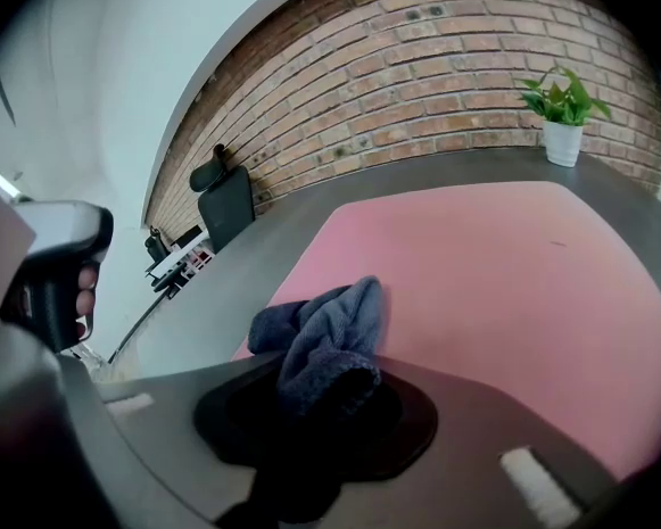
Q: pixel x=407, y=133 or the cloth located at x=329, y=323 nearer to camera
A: The cloth located at x=329, y=323
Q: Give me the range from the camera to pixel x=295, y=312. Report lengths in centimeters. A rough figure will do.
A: 12 centimeters
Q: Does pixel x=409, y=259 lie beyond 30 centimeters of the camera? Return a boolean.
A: False
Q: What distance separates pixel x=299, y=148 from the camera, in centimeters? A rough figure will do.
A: 60 centimeters
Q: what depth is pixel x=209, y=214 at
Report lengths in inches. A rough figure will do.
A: 34 inches
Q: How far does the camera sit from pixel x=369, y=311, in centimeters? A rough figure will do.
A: 12 centimeters
